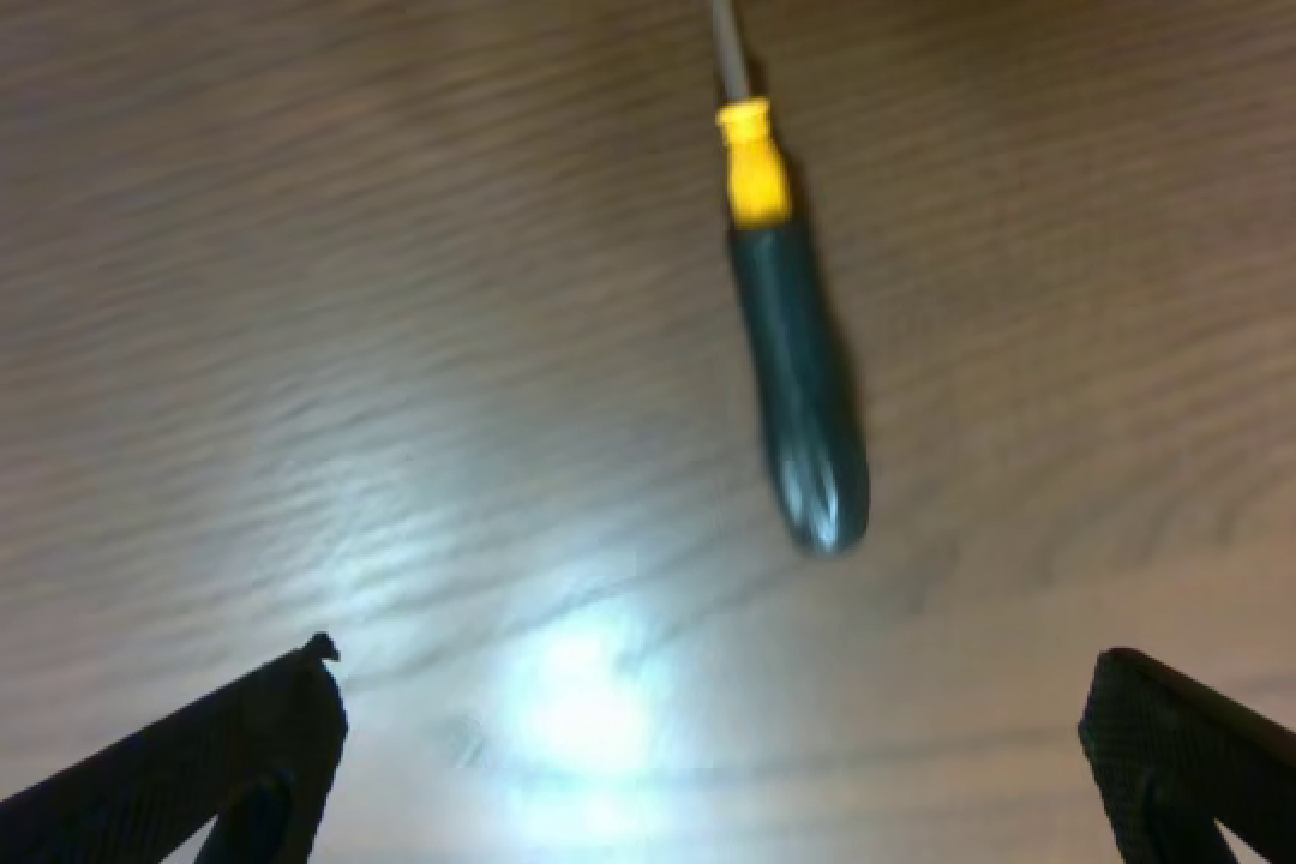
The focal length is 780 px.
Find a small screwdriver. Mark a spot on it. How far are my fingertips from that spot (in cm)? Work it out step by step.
Where the fingertips would meet: pixel (704, 715), depth ≈ 9.5 cm
Small screwdriver: pixel (812, 430), depth ≈ 16.8 cm
Forward = object depth - fingertip depth = 16.8 - 9.5 = 7.3 cm
Right of the fingertips ≈ 2.3 cm
Down from the fingertips ≈ -3.4 cm
Distance = √(forward² + right² + down²) = √(7.3² + 2.3² + (-3.4)²) = 8.4 cm
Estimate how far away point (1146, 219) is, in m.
0.178
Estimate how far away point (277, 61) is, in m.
0.149
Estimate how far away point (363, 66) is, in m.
0.151
